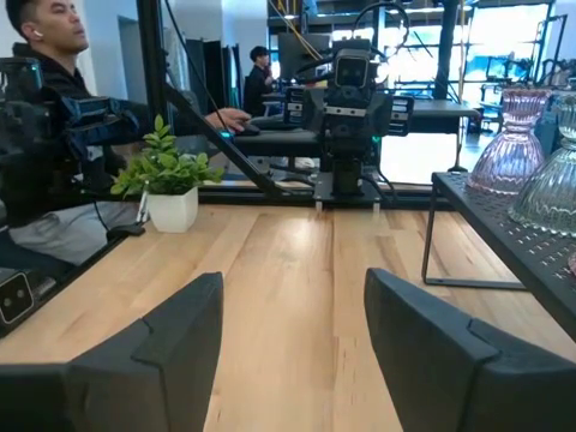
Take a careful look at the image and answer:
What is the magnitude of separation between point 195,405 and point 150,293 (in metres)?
0.424

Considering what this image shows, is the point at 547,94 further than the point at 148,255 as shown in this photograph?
No

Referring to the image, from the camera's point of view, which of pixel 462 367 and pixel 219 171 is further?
pixel 219 171

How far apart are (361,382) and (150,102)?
2.031 ft

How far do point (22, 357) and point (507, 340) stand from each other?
0.423 m

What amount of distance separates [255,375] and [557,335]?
0.996 ft

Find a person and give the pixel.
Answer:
(58, 70)

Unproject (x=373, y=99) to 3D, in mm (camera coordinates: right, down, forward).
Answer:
(122, -168, 566)

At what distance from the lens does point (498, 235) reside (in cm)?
28.5

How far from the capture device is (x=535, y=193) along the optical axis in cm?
29.7

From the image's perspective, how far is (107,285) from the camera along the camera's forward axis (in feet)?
1.583

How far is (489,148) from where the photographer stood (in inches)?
15.68

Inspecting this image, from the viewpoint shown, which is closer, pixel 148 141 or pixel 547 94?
pixel 547 94

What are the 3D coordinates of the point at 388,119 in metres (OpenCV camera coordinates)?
(0.140, -0.137, 0.560)

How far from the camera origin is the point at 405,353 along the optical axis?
0.084 metres

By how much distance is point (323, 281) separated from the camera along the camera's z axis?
49.9 centimetres

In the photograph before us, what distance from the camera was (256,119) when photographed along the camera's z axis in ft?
4.543

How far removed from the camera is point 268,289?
0.478 metres
